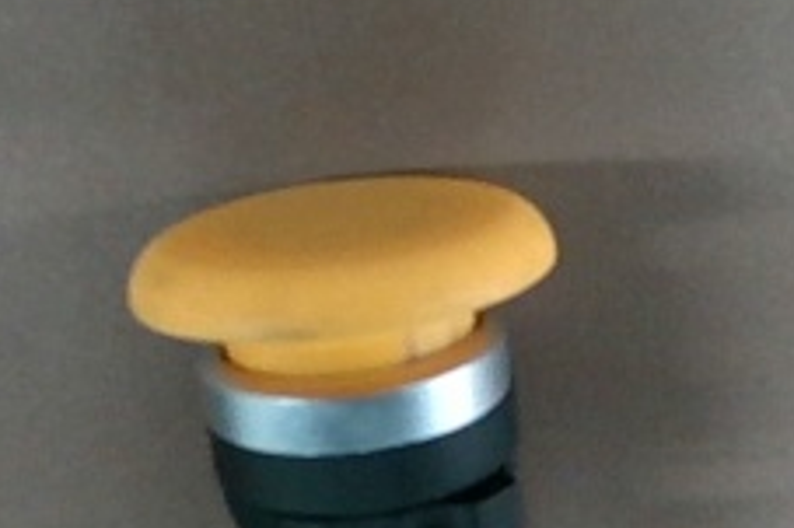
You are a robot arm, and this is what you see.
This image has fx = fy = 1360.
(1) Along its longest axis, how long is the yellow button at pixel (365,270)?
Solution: 0.041 metres.
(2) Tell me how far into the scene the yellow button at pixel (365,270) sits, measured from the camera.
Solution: 0.123 metres.
